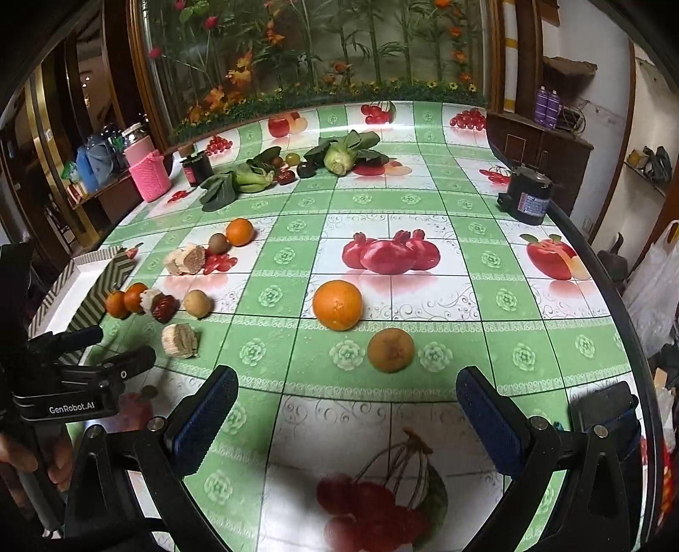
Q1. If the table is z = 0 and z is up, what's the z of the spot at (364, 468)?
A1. Approx. 0.0 cm

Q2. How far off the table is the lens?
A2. Approx. 15.2 cm

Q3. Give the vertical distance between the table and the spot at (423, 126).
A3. Approx. 3.5 cm

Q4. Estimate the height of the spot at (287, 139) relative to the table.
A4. Approx. 2.1 cm

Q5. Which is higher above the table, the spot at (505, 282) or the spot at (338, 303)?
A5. The spot at (338, 303)

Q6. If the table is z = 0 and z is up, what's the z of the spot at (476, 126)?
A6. Approx. 4.7 cm

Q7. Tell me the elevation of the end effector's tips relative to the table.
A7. Approx. 3.2 cm

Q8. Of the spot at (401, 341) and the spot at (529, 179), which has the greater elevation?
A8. The spot at (529, 179)

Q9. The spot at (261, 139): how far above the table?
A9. Approx. 3.0 cm

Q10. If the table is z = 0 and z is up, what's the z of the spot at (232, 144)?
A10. Approx. 3.2 cm

